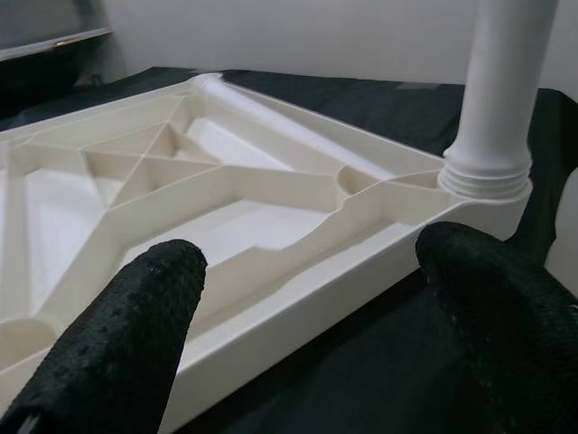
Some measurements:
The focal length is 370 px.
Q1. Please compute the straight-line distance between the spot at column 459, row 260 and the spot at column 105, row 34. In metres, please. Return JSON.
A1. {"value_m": 1.139}

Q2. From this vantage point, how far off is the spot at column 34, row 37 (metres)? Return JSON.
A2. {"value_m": 0.874}

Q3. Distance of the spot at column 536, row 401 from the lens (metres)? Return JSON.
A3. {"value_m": 0.061}

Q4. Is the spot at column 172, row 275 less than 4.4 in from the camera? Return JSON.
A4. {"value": true}

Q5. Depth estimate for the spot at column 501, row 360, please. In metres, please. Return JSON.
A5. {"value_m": 0.069}

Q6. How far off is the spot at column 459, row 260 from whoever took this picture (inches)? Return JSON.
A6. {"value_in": 3.3}

